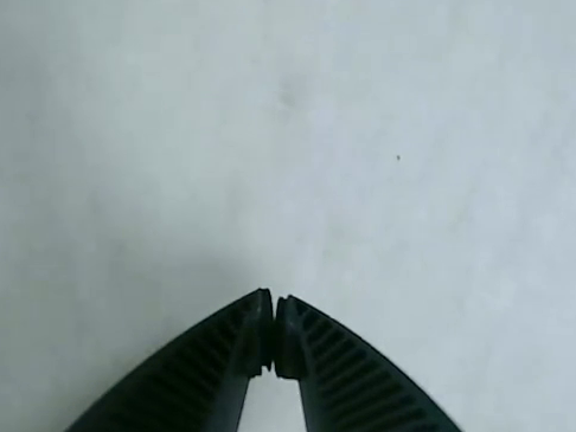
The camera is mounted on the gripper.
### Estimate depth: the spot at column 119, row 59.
approximately 0.153 m

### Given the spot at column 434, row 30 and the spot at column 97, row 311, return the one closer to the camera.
the spot at column 97, row 311

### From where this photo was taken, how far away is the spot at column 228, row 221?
approximately 0.144 m

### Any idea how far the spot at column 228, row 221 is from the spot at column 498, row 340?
approximately 0.079 m

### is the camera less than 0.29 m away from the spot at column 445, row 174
yes

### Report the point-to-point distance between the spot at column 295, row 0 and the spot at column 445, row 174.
approximately 0.067 m

